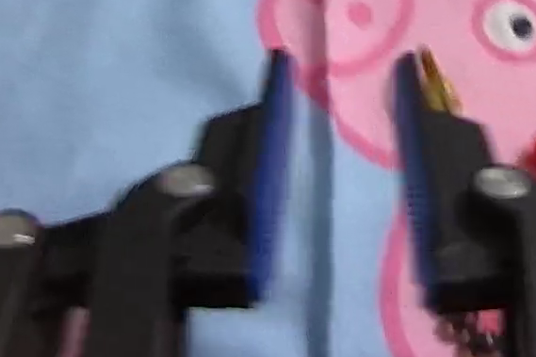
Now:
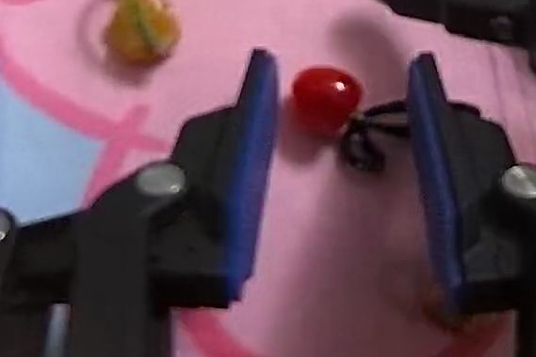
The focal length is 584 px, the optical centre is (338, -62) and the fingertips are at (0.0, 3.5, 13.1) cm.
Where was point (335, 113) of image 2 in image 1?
out of view
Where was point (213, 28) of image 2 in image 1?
[481, 105]
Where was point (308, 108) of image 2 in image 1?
out of view
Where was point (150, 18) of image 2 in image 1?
[446, 95]
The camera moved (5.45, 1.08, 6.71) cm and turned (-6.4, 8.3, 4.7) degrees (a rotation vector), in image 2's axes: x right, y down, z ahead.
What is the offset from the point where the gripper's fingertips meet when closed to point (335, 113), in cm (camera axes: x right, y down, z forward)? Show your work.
Match in image 1: out of view, so can't triangulate
Estimated depth ≈ 12.4 cm
Right of the camera = (x − centre x) × depth ÷ focal length = (335 − 338) × 12.4 ÷ 584 = -0.1 cm
Down from the camera = (y − centre y) × depth ÷ focal length = (113 − (-62)) × 12.4 ÷ 584 = 3.7 cm
From the fingertips = (right, down, depth) − fingertips = (-0.1, 3.7, 12.4) − (0.0, 3.5, 13.1) = (-0.1, 0.2, -0.7) cm
Is that point where the fingertips would close? yes
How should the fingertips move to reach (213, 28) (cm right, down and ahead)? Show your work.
Match in image 1: (481, 105)
Lens distortion: large, but it has little effect on this depth
Without the rotation = (481, 105) rotated by (6.4, -8.3, -4.7) degrees = (401, 25)
Parallax in x = 401 − 213 = 188 px
Pixels from centre = 401 − 338 = 63 px
Depth = (focal length × move right − pixels from centre × move ahead) ÷ parallax = (584 × 5.45 − 63 × 6.71) ÷ 188 = (3182.8 − 422.73) ÷ 188 = 2760.07 ÷ 188 = 14.7 cm
Right of the camera = (x − centre x) × depth ÷ focal length = (213 − 338) × 14.7 ÷ 584 = -3.1 cm
Down from the camera = (y − centre y) × depth ÷ focal length = (28 − (-62)) × 14.7 ÷ 584 = 2.3 cm
From the fingertips = (right, down, depth) − fingertips = (-3.1, 2.3, 14.7) − (0.0, 3.5, 13.1) = (-3.1, -1.2, 1.6) cm
Is that point where the fingertips would close? no
